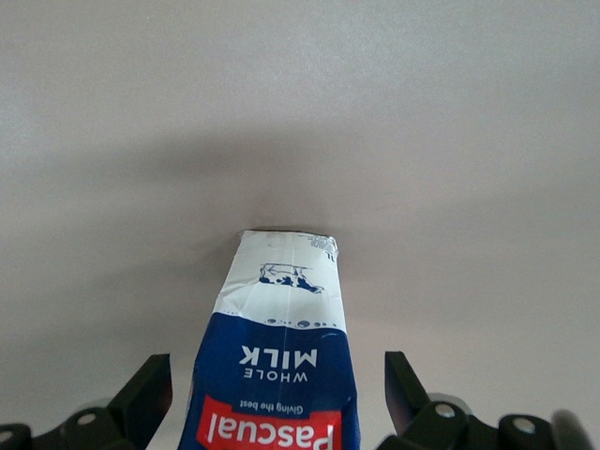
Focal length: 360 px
Laterally, the milk lies away from the gripper tips by 0.1 centimetres right.
The approach depth from the fingertips to the milk is about 1.1 centimetres.
